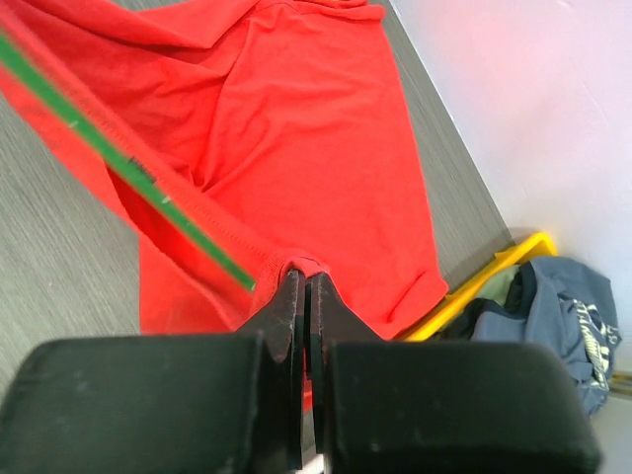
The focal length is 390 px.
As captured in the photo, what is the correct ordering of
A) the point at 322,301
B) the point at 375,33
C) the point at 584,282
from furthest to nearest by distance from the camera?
1. the point at 375,33
2. the point at 584,282
3. the point at 322,301

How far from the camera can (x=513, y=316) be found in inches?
18.33

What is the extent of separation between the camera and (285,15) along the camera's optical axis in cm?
51.9

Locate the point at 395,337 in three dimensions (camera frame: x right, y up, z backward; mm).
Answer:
(98, -126, -485)

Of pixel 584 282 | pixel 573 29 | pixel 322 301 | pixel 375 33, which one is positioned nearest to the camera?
pixel 322 301

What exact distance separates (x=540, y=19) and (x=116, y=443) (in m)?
0.592

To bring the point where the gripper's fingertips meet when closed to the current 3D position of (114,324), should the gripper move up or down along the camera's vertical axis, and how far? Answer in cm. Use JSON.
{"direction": "down", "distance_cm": 7.2}

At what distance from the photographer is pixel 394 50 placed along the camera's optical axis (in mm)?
603

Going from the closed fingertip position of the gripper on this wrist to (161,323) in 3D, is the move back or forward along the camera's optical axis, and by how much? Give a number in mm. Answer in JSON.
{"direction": "forward", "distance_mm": 237}

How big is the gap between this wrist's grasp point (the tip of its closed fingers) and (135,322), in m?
0.321

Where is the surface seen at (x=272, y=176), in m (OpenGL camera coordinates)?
(-0.057, 0.075, -0.481)

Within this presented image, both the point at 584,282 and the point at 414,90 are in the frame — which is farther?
the point at 414,90

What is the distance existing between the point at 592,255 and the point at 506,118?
231 mm

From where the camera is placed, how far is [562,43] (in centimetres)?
45.9

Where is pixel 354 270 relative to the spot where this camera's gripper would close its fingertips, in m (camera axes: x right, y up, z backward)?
(0.050, -0.025, -0.351)

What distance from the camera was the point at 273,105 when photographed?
0.493m

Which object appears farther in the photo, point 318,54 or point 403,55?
point 403,55

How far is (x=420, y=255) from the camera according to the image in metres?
0.547

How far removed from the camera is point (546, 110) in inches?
19.93

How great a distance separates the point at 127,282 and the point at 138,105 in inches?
7.67

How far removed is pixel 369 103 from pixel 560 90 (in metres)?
0.244

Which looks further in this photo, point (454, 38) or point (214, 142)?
point (454, 38)

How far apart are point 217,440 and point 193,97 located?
0.478 meters

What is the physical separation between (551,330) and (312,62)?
1.522 ft

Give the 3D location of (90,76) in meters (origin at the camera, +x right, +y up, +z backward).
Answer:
(-0.240, 0.169, -0.405)

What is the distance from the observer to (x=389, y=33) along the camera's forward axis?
23.85 inches

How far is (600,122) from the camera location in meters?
0.465
